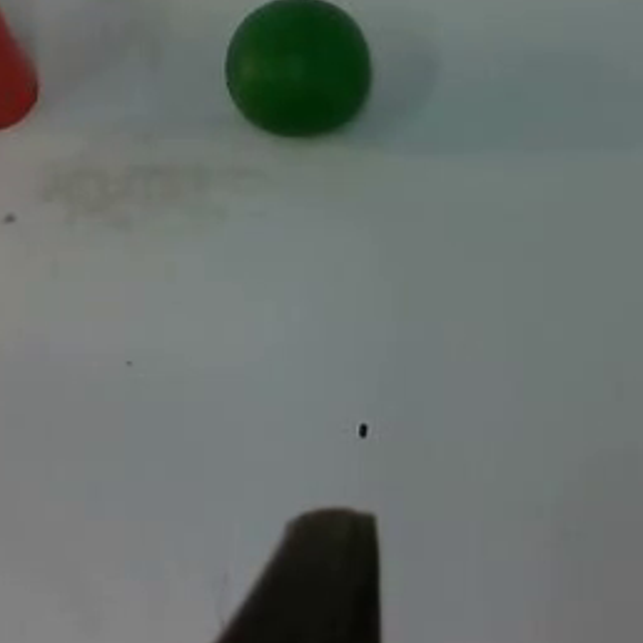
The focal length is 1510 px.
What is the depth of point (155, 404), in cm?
44.1
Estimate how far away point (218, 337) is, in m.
0.450
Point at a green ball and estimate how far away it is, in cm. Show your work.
Location: (297, 56)
Edge pixels: (225, 67), (370, 67)
Size in the image = 370 − 225 = 145 px
Physical size ≈ 4.4 cm
Distance = focal length × physical size ÷ size in the image = 1510 × 4.4 ÷ 145 = 45.8 cm
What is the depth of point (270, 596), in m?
0.099
